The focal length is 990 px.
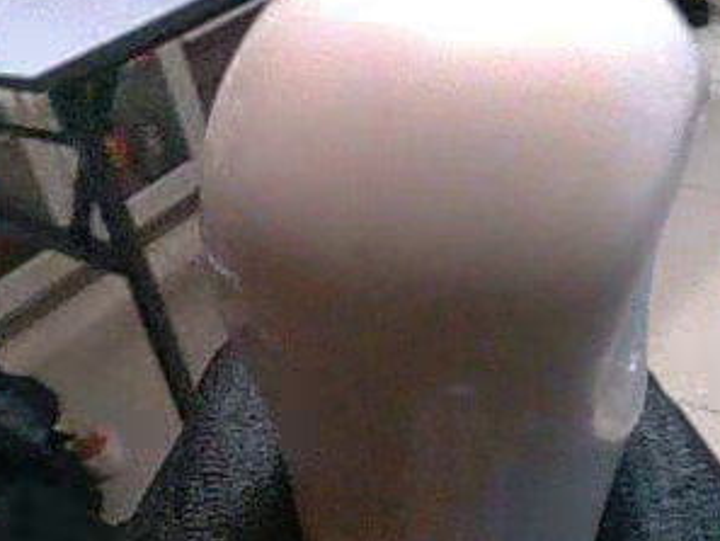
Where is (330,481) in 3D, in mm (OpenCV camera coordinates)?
(-2, 12, 58)

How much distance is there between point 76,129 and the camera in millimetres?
865

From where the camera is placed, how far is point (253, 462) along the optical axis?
0.07m

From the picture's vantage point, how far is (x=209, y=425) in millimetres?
69

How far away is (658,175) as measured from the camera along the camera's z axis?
0.06 metres

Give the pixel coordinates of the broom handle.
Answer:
(447,343)

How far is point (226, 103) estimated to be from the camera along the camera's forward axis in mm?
65

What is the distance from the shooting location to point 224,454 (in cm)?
6.6

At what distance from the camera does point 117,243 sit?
92.2cm

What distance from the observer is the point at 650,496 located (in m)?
0.07
